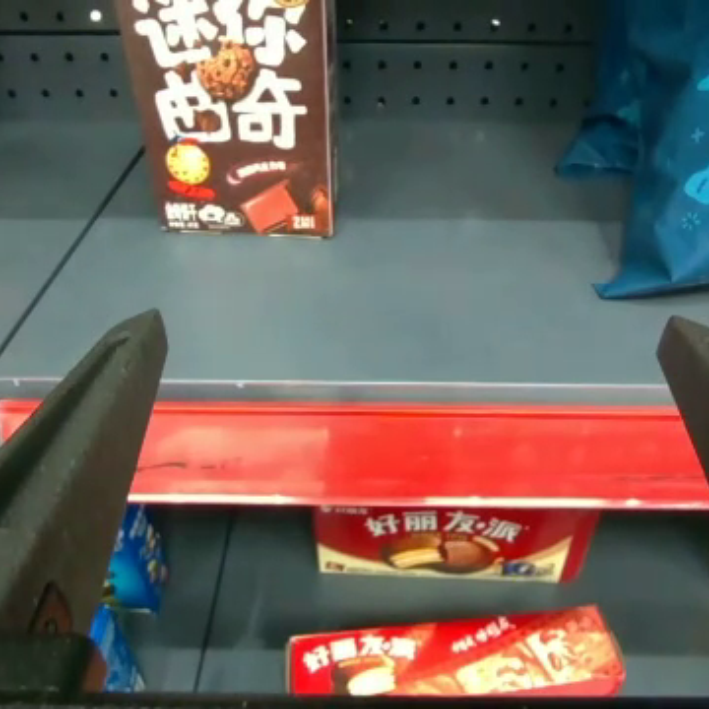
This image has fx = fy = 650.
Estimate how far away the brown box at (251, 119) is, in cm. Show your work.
Physical span ≈ 9.1 cm
Opposite edges: (142, 119), (329, 119)
Apparent span = 329 − 142 = 187 px
Depth = focal length × physical span ÷ apparent span = 650 × 9.1 ÷ 187 = 31.6 cm
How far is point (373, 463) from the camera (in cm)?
24.4
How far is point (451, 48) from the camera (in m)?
0.455
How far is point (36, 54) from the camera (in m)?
0.448
